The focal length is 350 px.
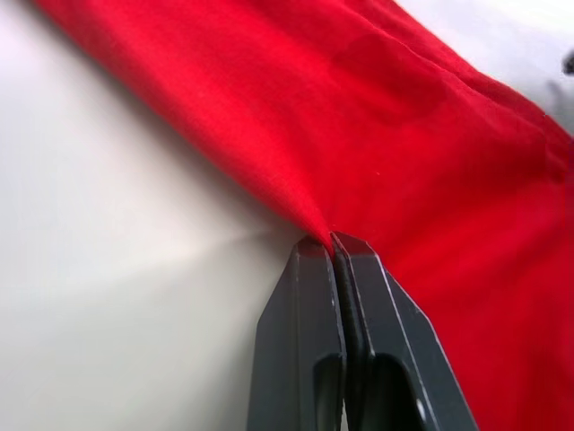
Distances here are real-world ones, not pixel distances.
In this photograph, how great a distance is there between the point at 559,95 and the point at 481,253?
0.180m

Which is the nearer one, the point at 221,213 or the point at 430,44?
the point at 221,213

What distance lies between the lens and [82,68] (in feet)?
0.362

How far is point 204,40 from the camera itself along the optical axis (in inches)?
4.61

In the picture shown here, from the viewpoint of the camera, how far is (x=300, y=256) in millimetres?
76

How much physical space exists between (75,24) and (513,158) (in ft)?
0.523

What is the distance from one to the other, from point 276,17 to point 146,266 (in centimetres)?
10.5

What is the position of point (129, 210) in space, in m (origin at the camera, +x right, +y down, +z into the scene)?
(-0.041, -0.001, 0.092)

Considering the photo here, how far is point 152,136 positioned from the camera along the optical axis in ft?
0.346

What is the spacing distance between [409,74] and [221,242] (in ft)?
0.327

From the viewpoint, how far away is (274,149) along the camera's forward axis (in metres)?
0.100

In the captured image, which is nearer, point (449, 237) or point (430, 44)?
point (449, 237)

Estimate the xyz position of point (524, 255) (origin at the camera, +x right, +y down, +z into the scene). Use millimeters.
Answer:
(78, 13, 114)

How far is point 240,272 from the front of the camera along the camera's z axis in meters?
0.093

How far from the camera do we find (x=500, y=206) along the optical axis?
0.124m

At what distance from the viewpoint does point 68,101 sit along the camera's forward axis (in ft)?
0.341

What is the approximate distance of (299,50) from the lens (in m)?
0.130

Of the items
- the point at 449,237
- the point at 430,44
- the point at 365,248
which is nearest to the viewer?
the point at 365,248

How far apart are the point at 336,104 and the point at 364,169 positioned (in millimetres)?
28

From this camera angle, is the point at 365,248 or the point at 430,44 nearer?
the point at 365,248

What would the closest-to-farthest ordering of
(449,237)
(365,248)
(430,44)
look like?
(365,248) < (449,237) < (430,44)

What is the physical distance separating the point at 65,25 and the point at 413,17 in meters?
0.163

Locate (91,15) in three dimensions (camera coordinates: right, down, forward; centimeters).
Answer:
(-6.1, -6.2, 11.0)
